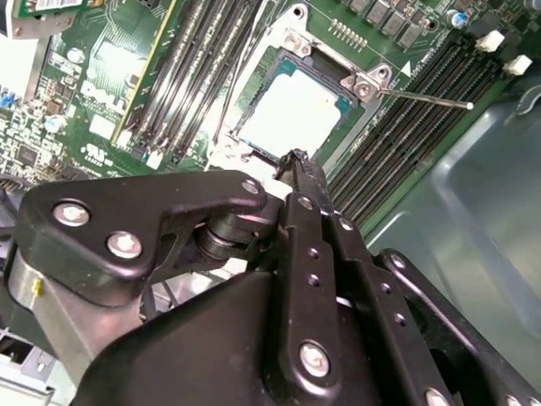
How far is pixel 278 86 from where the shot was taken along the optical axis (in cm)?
20.3

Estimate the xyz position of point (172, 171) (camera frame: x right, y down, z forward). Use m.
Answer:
(-0.063, -0.021, 0.240)

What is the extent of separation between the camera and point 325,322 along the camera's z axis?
0.074 m

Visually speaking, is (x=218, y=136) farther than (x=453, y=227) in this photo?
Yes

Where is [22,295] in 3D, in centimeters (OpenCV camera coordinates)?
(-5.1, 1.9, 7.6)

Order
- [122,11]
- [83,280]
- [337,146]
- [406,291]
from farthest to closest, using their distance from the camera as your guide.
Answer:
[337,146] → [122,11] → [406,291] → [83,280]

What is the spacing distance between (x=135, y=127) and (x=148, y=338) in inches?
7.00

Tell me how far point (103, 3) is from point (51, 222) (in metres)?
0.171

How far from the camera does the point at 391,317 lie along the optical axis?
0.085 metres

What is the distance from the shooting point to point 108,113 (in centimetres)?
22.3

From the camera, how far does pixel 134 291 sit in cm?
7.2

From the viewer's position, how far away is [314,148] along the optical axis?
0.221 m

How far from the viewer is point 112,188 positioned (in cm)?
8.5

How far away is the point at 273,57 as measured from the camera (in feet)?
0.662

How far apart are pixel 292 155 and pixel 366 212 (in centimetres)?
9.8

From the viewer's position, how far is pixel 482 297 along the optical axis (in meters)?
0.158

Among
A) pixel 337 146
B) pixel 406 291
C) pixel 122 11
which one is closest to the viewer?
pixel 406 291

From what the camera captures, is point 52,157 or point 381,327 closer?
point 381,327

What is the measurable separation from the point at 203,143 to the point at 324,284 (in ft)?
0.535

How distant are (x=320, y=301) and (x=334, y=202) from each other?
0.560ft

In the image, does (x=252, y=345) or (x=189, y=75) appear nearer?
(x=252, y=345)

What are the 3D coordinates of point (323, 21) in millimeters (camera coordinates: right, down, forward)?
(27, -94, 192)

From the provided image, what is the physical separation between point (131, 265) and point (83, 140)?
0.638ft
